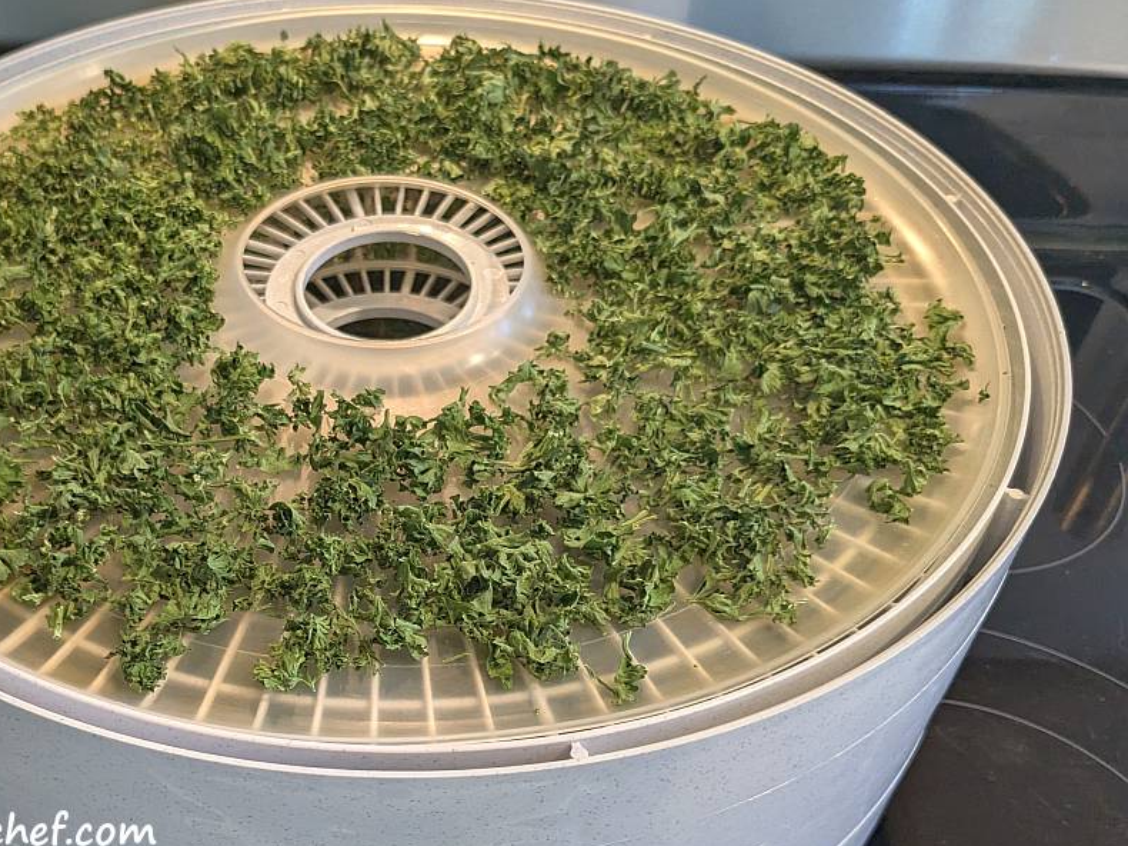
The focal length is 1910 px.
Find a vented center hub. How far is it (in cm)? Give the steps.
Location: (384, 259)
Edges: (237, 253), (527, 259)
Size in the image = √((527 - 237)² + (259 - 253)²) = 290 px
Actual size ≈ 8.5 cm
Depth = focal length · actual size / size in the image = 1910 · 8.5 / 290 = 56.0 cm
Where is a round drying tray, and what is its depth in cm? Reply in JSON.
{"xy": [429, 365], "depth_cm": 50.2}
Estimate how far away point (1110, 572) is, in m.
0.605
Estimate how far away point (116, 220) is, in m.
0.545
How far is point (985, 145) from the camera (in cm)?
72.2
